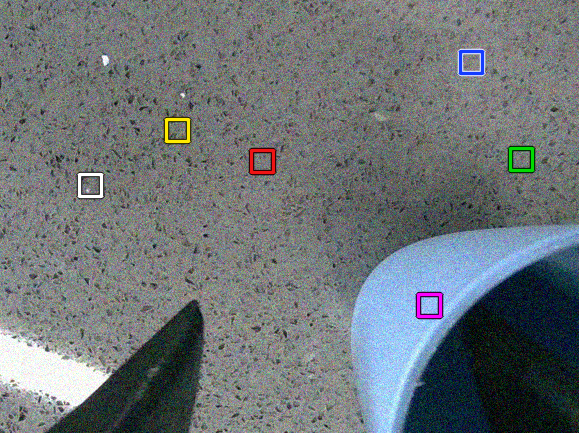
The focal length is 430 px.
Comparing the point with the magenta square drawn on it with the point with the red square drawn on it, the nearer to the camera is the point with the magenta square drawn on it.
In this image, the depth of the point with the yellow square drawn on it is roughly 16.4 cm.
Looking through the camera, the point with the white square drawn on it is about 16.3 cm away.
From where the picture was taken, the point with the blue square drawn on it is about 16.6 cm away.
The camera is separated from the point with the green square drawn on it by 16.4 cm.
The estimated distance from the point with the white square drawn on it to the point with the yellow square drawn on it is 3.9 cm.
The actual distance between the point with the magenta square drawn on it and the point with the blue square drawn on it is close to 12.9 cm.
